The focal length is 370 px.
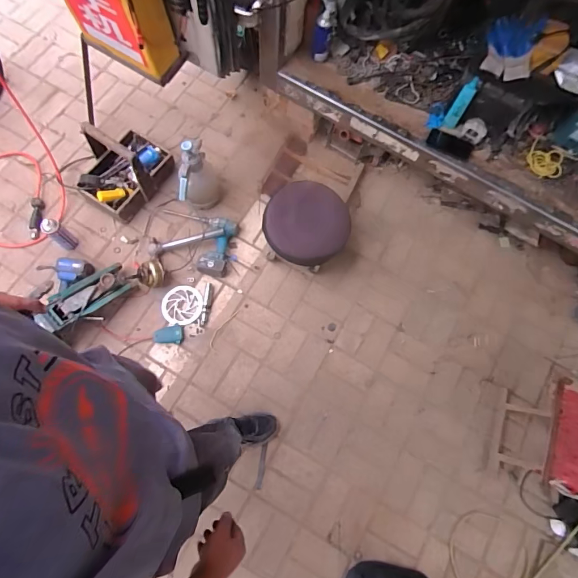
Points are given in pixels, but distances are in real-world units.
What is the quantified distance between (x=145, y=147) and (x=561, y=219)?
158.3cm

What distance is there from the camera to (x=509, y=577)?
4.000 ft

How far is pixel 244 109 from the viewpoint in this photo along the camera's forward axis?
1.745 meters

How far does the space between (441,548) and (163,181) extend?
1.724 meters

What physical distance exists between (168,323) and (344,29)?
128.0 cm

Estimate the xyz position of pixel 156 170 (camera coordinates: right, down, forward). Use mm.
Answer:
(-542, -484, 1520)

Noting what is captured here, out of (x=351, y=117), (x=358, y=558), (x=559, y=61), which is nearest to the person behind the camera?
(x=559, y=61)

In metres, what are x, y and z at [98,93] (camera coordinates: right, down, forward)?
(-0.908, -0.936, 1.774)

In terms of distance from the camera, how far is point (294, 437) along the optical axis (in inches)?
51.88

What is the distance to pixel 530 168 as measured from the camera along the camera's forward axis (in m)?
1.322

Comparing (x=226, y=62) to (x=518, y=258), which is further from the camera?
(x=518, y=258)

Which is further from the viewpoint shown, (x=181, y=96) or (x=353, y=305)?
(x=181, y=96)

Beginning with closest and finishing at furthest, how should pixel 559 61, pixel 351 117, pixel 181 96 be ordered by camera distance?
pixel 559 61
pixel 351 117
pixel 181 96

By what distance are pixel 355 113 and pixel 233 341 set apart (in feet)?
3.210

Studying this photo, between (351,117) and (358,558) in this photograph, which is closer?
(358,558)

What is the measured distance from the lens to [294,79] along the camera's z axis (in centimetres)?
142.0

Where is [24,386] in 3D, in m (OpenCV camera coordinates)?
(-0.203, 0.075, 0.285)

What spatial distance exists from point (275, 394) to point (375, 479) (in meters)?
0.445

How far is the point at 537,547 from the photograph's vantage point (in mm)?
1247

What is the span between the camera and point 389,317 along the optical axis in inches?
57.25

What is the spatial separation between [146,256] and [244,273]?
39.3 cm

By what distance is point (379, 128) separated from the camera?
139.3 cm

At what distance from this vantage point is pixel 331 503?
125.7 centimetres
